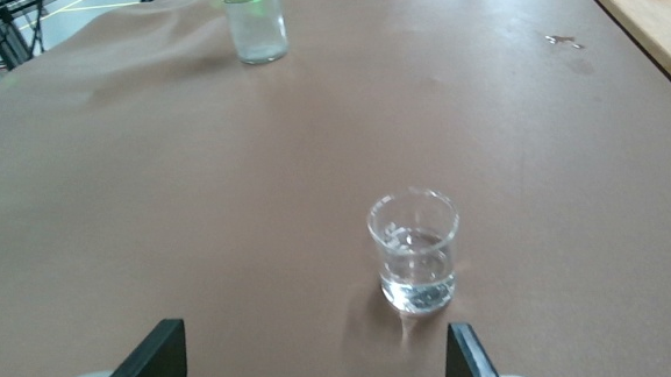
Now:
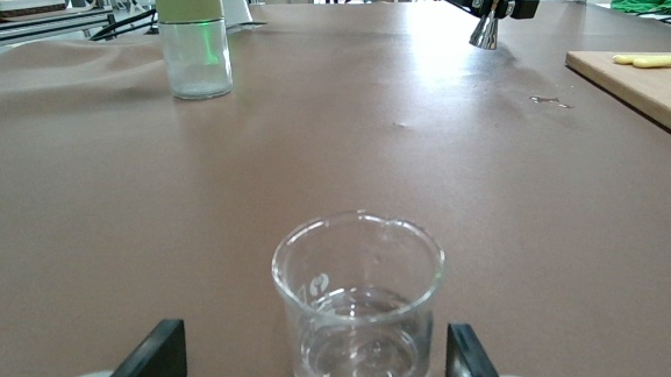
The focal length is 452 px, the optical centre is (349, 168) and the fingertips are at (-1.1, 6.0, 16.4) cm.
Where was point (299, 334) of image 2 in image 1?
[381, 254]
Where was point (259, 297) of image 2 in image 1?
[347, 231]
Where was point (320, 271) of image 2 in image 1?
[390, 221]
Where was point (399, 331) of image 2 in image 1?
[437, 251]
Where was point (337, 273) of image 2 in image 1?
[400, 220]
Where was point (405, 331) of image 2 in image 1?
[440, 251]
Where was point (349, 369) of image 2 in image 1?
[409, 272]
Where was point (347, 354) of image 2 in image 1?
[407, 265]
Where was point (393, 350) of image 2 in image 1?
[434, 261]
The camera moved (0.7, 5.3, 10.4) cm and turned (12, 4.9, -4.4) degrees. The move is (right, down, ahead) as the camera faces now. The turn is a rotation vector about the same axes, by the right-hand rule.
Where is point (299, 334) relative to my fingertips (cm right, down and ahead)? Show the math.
Same point in image 1: (381, 254)
Lens distortion: small
Without the rotation = (381, 254) rotated by (-12, -4.9, 4.4) degrees = (332, 358)
Disparity in x = 332 − 299 = 33 px
Pixels from centre = 332 − 349 = -17 px
Depth = (focal length × move right − pixels from centre × move ahead) ÷ disparity = (452 × 0.7 − (-17) × 10.4) ÷ 33 = (316.4 − (-176.8)) ÷ 33 = 493.2 ÷ 33 = 14.9 cm
Right of the camera = (x − centre x) × depth ÷ focal length = (299 − 349) × 14.9 ÷ 452 = -1.6 cm
Down from the camera = (y − centre y) × depth ÷ focal length = (334 − 168) × 14.9 ÷ 452 = 5.5 cm
From the fingertips = (right, down, depth) − fingertips = (-1.6, 5.5, 14.9) − (-1.1, 6.0, 16.4) = (-0.5, -0.5, -1.5) cm
Between the fingers? yes
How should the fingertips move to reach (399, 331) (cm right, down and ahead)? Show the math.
Same point in image 1: (437, 251)
Lens distortion: small
Without the rotation = (437, 251) rotated by (-12, -4.9, 4.4) degrees = (391, 358)
Disparity in y = 358 − 331 = 27 px
Pixels from centre = 358 − 168 = 190 px
Depth = (focal length × move down − pixels from centre × move ahead) ÷ disparity = (452 × 5.3 − 190 × 10.4) ÷ 27 = (2395.6 − 1976) ÷ 27 = 419.6 ÷ 27 = 15.5 cm
Right of the camera = (x − centre x) × depth ÷ focal length = (399 − 349) × 15.5 ÷ 452 = 1.7 cm
Down from the camera = (y − centre y) × depth ÷ focal length = (331 − 168) × 15.5 ÷ 452 = 5.6 cm
From the fingertips = (right, down, depth) − fingertips = (1.7, 5.6, 15.5) − (-1.1, 6.0, 16.4) = (2.8, -0.4, -0.9) cm
Between the fingers? maybe
